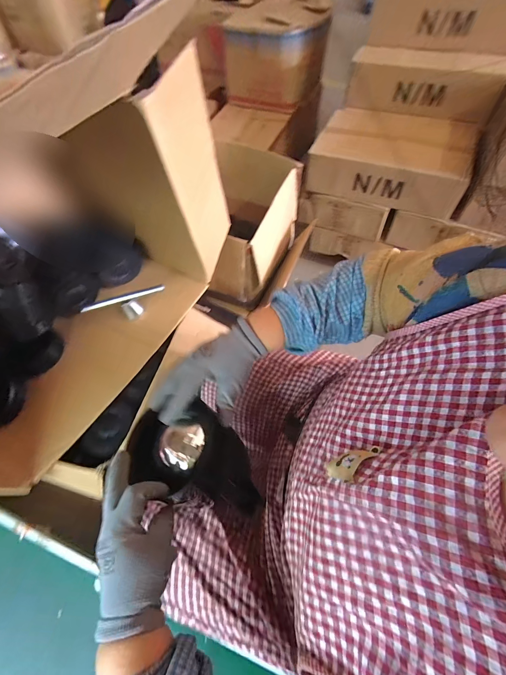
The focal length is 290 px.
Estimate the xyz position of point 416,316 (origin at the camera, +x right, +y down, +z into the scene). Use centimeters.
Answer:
(16.3, -2.1, 29.2)

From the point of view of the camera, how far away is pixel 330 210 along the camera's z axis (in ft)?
4.87

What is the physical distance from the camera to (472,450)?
0.19m

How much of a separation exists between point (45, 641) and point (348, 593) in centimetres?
50.3

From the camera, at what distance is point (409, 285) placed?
1.070ft

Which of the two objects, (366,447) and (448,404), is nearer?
(448,404)

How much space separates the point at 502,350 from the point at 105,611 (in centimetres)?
39.7

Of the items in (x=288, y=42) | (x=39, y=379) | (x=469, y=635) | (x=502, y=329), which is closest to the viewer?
(x=469, y=635)

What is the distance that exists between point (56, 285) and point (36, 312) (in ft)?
0.28

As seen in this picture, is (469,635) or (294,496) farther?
(294,496)

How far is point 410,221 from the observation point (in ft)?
4.50

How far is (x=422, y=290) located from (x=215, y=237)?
702 mm

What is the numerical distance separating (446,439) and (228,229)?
830 mm

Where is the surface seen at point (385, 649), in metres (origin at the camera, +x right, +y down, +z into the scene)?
(0.088, 0.208, 0.196)

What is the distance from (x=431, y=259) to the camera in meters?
0.32

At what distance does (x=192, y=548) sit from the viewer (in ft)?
1.39

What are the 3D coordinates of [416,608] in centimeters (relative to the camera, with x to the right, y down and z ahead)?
(10.4, 17.2, 18.6)

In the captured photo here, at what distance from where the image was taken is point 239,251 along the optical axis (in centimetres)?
94.5

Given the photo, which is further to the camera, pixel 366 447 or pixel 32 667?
pixel 32 667

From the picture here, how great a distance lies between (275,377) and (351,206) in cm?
122.2

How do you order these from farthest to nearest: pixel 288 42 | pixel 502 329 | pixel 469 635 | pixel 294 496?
pixel 288 42, pixel 294 496, pixel 502 329, pixel 469 635

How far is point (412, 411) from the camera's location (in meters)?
0.25

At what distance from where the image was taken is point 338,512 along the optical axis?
24.1 centimetres
